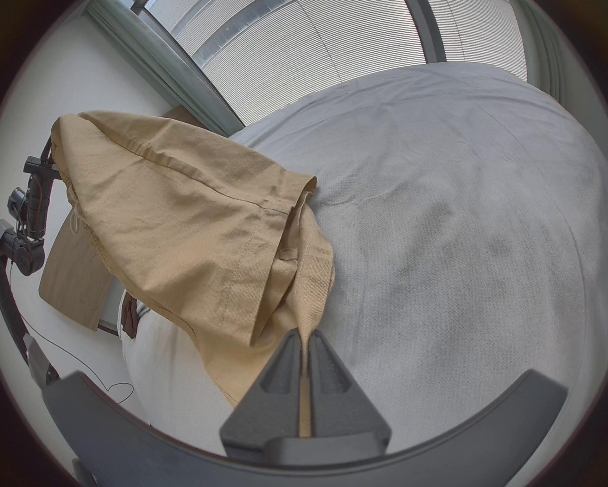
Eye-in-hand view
Q: What's the distance from my viewpoint to point (x=433, y=232), in millimetres?
A: 114 mm
Q: How much further from the lens than point (x=307, y=113) is point (x=325, y=94), in millimetres?
A: 92 mm
Q: Is point (x=377, y=148) more than 90 mm from where the picture was taken?
A: Yes
Q: Say the depth of point (x=321, y=132). Measure in millimetres.
A: 317 mm
Q: the depth at point (x=325, y=161), in millimetres?
A: 246 mm
Q: What's the depth of point (x=367, y=237) in this frame, in millimetres?
A: 145 mm
